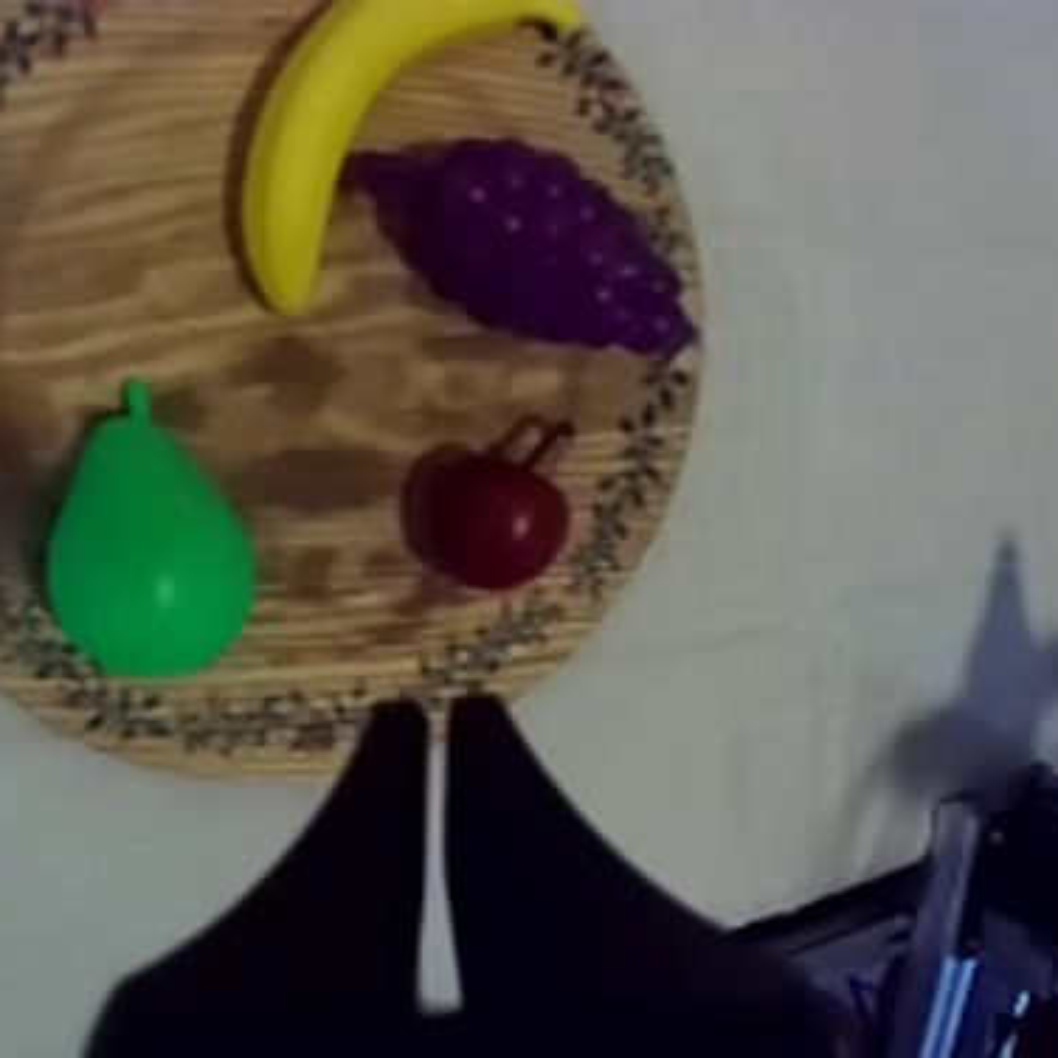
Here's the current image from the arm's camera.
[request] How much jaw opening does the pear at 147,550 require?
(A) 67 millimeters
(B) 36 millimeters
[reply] A
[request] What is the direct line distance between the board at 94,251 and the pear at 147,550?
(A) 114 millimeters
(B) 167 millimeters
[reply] A
